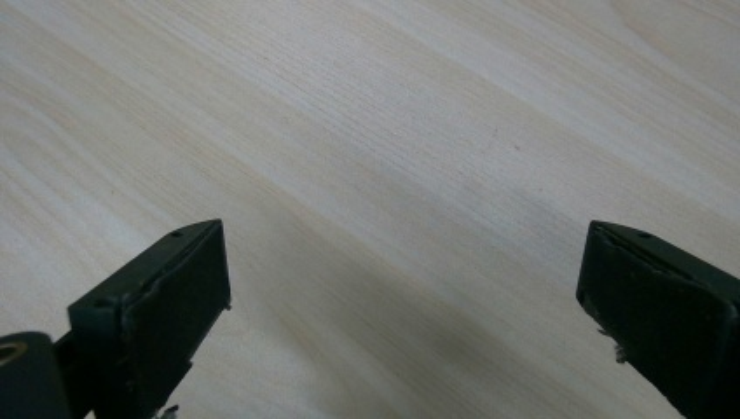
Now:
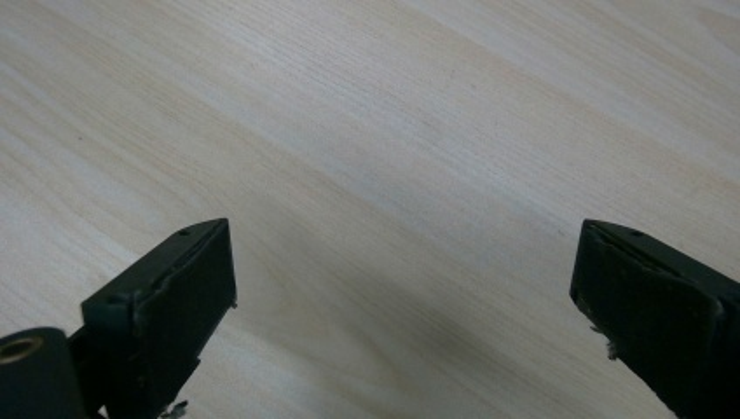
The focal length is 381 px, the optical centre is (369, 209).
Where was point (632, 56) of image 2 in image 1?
[693, 118]
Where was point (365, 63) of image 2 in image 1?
[404, 120]
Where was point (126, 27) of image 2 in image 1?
[161, 77]
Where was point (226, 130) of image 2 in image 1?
[258, 188]
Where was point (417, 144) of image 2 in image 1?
[457, 209]
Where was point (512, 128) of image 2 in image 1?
[559, 194]
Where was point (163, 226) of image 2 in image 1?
hidden
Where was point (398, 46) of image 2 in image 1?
[439, 102]
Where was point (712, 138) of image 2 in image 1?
out of view
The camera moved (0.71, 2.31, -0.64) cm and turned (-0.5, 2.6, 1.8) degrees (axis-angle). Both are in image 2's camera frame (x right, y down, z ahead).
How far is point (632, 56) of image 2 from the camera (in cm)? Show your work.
In image 1: (693, 118)
Lens distortion: small
With the camera's turn undone = (693, 118) rotated by (0.5, -2.6, -1.8) degrees = (662, 108)
Disparity in y = 108 − 56 = 52 px
Pixels from centre = 108 − 209 = -101 px
Depth = (focal length × move down − pixels from centre × move ahead) ÷ disparity = (381 × 2.31 − (-101) × (-0.64)) ÷ 52 = (880.11 − 64.64) ÷ 52 = 815.47 ÷ 52 = 15.7 cm
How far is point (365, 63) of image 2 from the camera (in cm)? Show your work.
In image 1: (404, 120)
Lens distortion: small
With the camera's turn undone = (404, 120) rotated by (0.5, -2.6, -1.8) degrees = (384, 116)
Disparity in y = 116 − 63 = 53 px
Pixels from centre = 116 − 209 = -93 px
Depth = (focal length × move down − pixels from centre × move ahead) ÷ disparity = (381 × 2.31 − (-93) × (-0.64)) ÷ 53 = (880.11 − 59.52) ÷ 53 = 820.59 ÷ 53 = 15.5 cm
